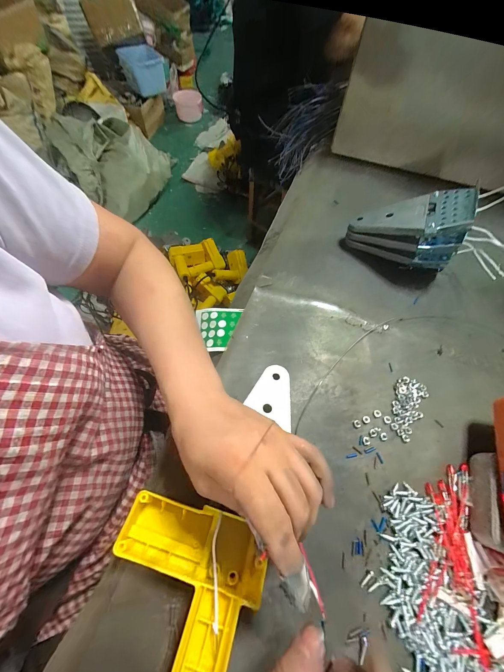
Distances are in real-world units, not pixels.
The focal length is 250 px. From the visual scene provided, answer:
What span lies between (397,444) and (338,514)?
3.69 inches

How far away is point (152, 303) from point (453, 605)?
0.37 metres

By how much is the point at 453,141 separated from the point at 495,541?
1.974 ft

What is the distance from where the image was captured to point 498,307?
364mm

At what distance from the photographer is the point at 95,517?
228 mm

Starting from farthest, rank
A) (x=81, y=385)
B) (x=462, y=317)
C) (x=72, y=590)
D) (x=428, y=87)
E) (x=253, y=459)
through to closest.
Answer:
(x=428, y=87) > (x=462, y=317) > (x=72, y=590) > (x=81, y=385) > (x=253, y=459)

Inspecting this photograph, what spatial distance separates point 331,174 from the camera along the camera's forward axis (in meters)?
0.49

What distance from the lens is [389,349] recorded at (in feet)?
1.01

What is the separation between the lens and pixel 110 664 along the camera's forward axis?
7.34 inches

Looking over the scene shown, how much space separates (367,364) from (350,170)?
0.42 meters

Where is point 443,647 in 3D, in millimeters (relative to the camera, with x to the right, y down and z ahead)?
(147, 238, 190)

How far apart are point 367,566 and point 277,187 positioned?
4.856 feet

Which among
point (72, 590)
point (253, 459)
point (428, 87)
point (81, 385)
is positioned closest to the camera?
point (253, 459)

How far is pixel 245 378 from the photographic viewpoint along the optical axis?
278 millimetres

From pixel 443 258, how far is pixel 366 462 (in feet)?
0.99

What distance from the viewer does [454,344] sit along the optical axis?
32.1 cm

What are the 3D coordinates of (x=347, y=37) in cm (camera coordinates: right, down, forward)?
(28.5, -88.9, 74.0)

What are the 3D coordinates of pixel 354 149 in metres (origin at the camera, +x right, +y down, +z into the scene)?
(0.207, -0.375, 0.499)

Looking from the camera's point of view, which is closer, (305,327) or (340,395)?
(340,395)

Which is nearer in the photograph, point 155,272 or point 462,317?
point 155,272

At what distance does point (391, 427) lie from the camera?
0.864 ft

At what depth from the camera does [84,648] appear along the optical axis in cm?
19.0
